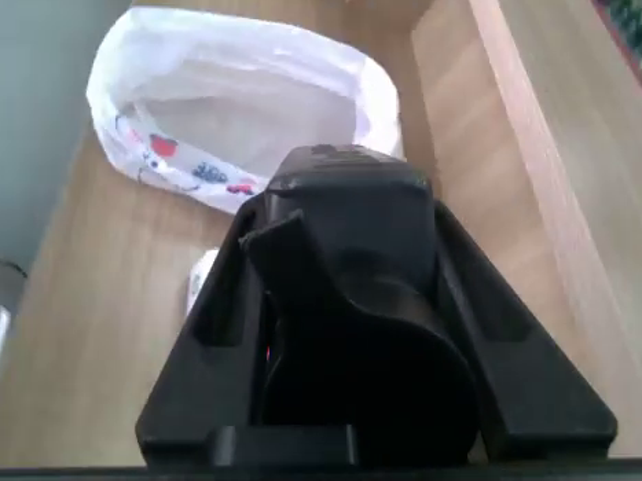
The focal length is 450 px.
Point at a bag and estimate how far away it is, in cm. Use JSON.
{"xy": [217, 90], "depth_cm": 54.5}
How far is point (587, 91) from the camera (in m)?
0.381
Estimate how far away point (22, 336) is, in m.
0.345
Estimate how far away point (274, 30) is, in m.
0.488
